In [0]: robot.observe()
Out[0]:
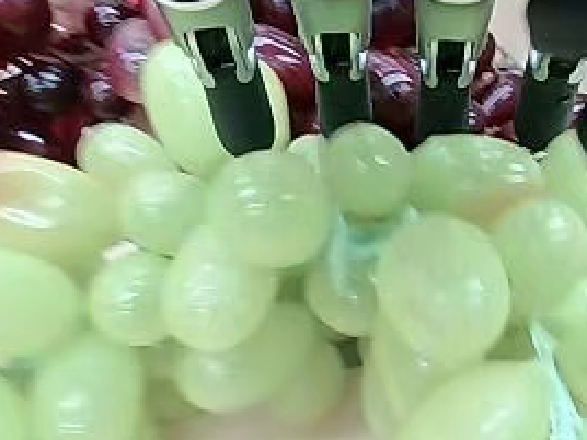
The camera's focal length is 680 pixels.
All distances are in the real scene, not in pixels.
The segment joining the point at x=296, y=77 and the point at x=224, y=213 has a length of 8.7 cm.
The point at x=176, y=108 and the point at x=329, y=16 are 4.3 cm apart.
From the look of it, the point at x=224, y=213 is 14.1 cm from the camera.
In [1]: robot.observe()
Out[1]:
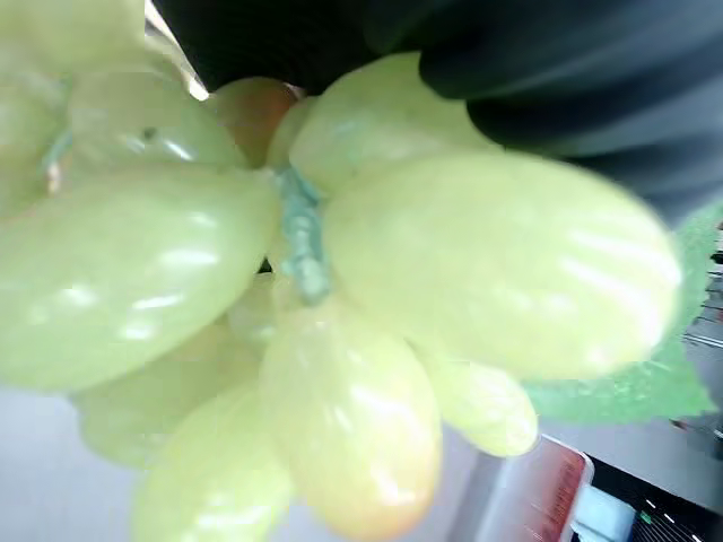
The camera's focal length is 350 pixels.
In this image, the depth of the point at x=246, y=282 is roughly 6.9 cm.
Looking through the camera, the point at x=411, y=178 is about 6.1 cm away.
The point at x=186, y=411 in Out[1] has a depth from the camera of 8.6 cm.
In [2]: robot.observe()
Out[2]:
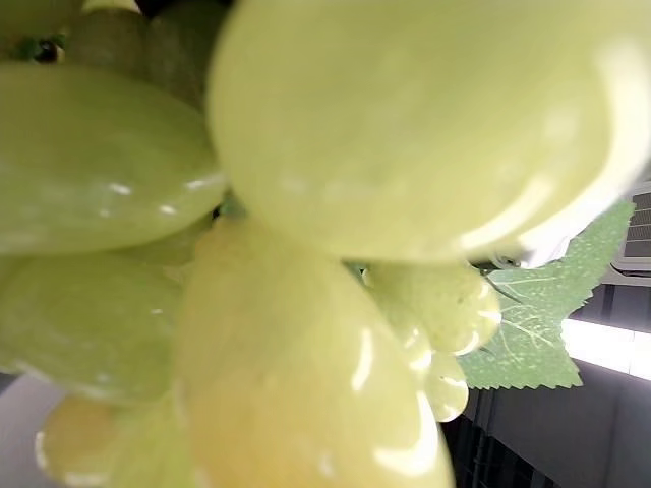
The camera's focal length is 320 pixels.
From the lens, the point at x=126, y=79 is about 5.8 cm away.
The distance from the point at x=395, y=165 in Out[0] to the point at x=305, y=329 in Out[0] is 4.1 cm.
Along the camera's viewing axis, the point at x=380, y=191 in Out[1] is 6.3 cm out.
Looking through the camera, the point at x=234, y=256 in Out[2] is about 6.4 cm away.
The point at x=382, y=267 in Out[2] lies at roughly 7.9 cm from the camera.
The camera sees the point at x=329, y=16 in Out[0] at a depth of 15.0 cm.
